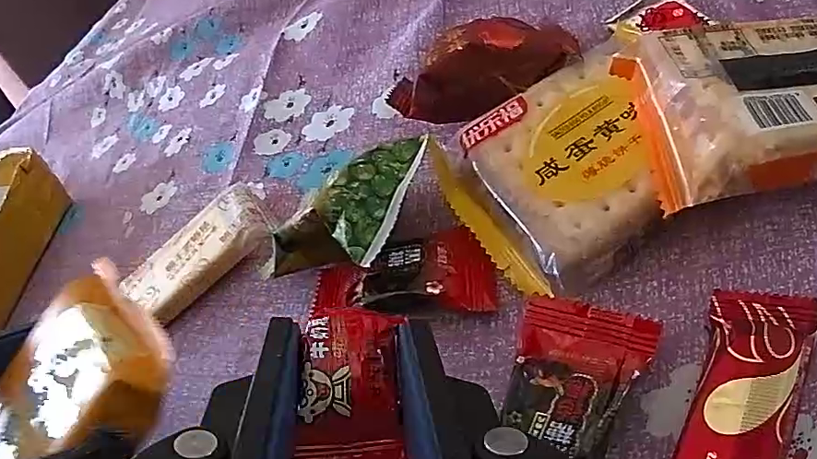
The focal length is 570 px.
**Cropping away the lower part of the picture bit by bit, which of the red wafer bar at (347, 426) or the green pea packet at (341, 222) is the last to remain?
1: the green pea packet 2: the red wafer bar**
1

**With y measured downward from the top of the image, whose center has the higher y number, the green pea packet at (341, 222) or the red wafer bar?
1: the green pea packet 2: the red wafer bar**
2

